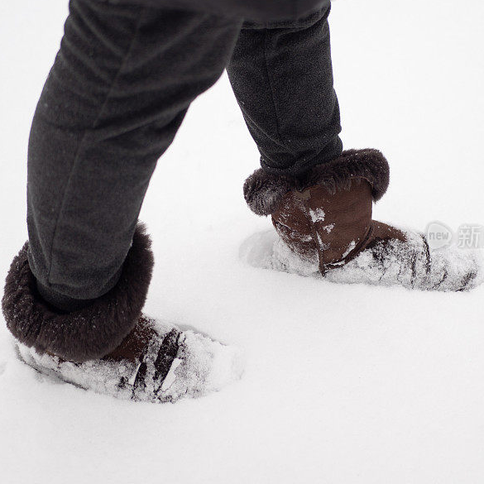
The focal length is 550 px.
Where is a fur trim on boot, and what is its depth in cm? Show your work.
Position in the image: (86, 320)
Edge pixels: (8, 327), (147, 289)
Size in pixels = sqrt((147 - 8)^2 + (327 - 289)^2) = 144 px
Real size ≈ 14.4 cm
Depth = focal length * real size / size in pixels = 550 * 14.4 / 144 = 55.0 cm
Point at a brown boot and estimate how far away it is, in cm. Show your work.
Position in the image: (350, 229)
Edge pixels: (244, 186), (481, 282)
Size in pixels = sqrt((481 - 244)^2 + (282 - 186)^2) = 256 px
Real size ≈ 33.2 cm
Depth = focal length * real size / size in pixels = 550 * 33.2 / 256 = 71.3 cm
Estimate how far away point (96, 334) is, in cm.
55.0
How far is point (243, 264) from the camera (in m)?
0.80
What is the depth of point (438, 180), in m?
0.92
